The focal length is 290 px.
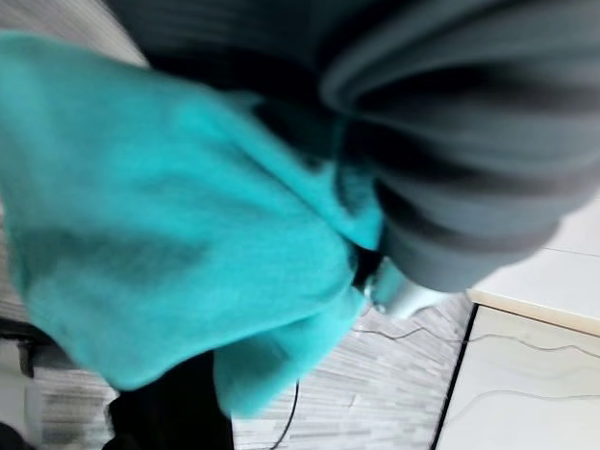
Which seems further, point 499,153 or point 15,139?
point 15,139

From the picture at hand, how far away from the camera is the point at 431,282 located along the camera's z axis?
90 millimetres

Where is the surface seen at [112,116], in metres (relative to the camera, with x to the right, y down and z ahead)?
(-0.051, -0.029, 0.082)

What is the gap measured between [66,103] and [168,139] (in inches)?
1.19

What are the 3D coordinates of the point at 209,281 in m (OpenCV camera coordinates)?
(-0.025, 0.016, 0.082)

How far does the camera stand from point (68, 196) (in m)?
0.089

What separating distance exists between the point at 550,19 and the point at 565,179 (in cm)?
3.4

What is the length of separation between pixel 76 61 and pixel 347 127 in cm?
7.5

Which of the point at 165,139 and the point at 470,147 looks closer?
the point at 470,147

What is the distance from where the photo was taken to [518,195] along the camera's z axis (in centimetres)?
6.4

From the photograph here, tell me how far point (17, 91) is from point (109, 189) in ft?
0.123

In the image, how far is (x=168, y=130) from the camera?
81mm

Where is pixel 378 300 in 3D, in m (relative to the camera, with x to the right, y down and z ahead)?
(0.029, 0.028, 0.107)

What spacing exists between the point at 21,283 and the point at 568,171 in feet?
0.495

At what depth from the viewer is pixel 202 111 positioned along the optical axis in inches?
3.11

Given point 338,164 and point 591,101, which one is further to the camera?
point 338,164

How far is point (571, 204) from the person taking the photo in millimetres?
65

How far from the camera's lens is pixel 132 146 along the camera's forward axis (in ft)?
0.271

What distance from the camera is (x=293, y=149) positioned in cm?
8.0

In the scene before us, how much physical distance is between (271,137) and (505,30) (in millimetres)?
54

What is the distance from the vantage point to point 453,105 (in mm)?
56
